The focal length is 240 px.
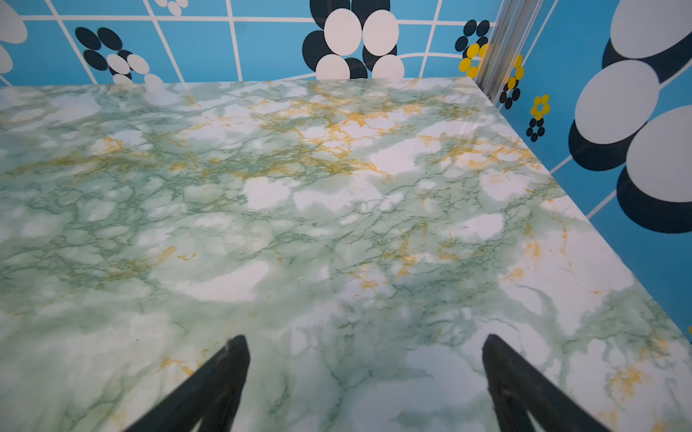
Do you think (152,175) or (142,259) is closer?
(142,259)

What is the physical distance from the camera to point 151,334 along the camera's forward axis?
0.15 metres

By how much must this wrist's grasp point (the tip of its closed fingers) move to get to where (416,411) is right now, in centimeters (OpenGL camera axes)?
(3.3, -5.5, -4.3)

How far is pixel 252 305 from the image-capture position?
0.17m

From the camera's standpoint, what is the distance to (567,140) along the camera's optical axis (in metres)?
0.30

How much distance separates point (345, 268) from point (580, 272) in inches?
7.49

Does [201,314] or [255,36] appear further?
[255,36]

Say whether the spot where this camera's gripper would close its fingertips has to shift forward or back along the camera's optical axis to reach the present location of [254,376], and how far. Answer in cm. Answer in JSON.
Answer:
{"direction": "forward", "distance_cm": 4.9}

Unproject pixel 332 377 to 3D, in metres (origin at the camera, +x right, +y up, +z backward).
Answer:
(-0.014, -0.092, -0.146)

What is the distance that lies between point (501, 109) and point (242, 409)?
1.610ft

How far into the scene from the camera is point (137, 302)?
6.53 inches

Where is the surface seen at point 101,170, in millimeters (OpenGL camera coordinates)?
(-252, 39, -238)

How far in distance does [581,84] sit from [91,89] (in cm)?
62.5

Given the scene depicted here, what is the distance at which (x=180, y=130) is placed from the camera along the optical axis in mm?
281

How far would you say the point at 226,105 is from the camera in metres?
0.32

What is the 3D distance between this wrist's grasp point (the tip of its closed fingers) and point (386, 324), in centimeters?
7.5

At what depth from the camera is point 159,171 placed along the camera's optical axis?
24.1 cm

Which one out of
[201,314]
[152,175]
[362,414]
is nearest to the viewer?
[362,414]

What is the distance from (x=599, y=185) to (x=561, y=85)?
0.13 m

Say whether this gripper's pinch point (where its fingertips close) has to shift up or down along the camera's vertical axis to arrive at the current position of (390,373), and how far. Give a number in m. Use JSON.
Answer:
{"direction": "down", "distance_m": 0.042}

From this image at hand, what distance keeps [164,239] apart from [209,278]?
56 mm

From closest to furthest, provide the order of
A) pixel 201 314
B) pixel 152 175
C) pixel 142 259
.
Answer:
pixel 201 314, pixel 142 259, pixel 152 175

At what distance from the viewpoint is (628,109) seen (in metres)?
0.24

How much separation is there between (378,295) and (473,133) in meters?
0.24

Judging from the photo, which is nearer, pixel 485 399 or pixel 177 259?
pixel 485 399

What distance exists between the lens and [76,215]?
0.675 feet

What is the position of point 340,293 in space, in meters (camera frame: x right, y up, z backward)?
(-0.012, -0.055, -0.176)
